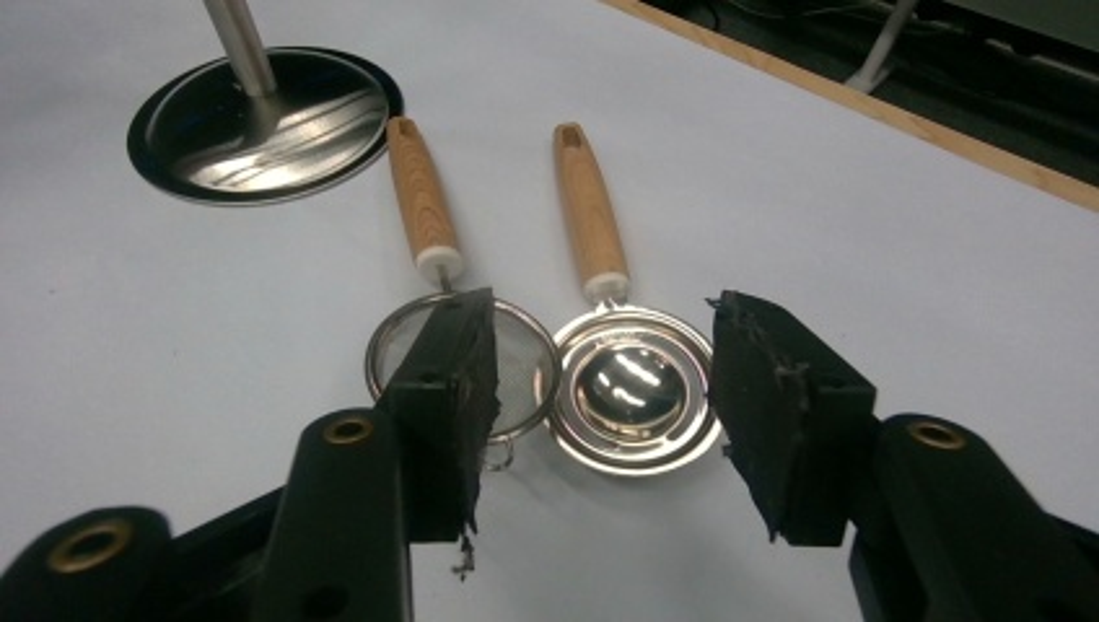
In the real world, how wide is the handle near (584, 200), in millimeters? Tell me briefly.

Measured across, the handle near (584, 200) comes to 22 mm.

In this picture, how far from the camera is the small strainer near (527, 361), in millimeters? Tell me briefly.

The z-distance from the camera to the small strainer near (527, 361) is 223 mm.

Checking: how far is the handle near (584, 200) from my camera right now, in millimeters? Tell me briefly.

The z-distance from the camera to the handle near (584, 200) is 266 mm.

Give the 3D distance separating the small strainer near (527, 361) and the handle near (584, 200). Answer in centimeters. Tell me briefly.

The small strainer near (527, 361) and the handle near (584, 200) are 8.8 cm apart.

